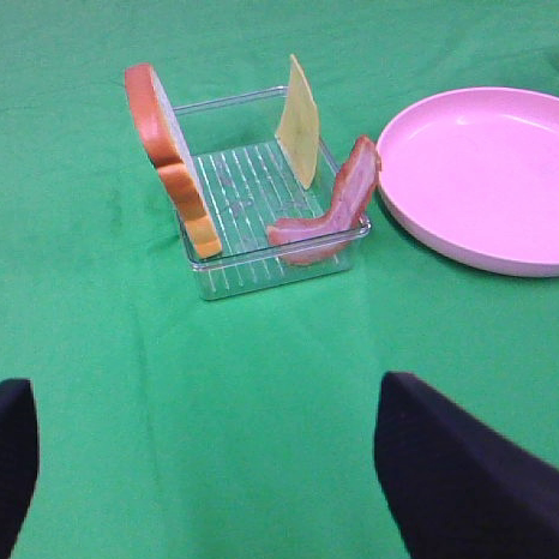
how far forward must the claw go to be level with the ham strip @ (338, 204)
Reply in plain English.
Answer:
In the gripper's forward direction, the gap from the tips to the ham strip @ (338, 204) measures 33.3 cm.
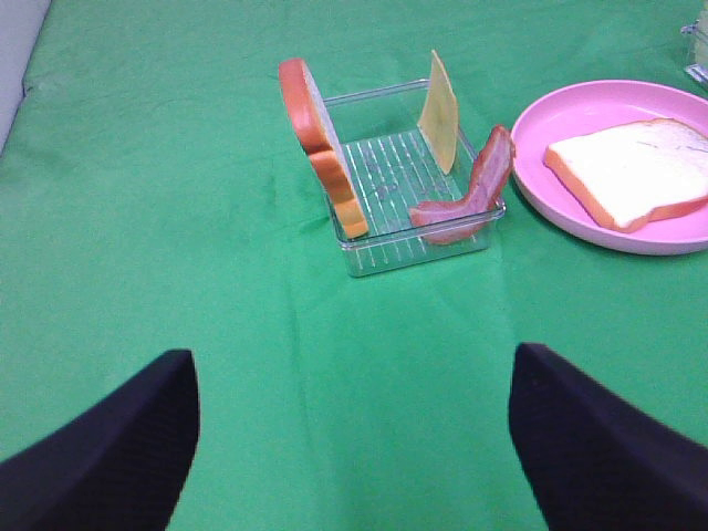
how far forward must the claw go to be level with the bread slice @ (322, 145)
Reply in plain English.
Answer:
In the gripper's forward direction, the gap from the tips to the bread slice @ (322, 145) measures 29.1 cm.
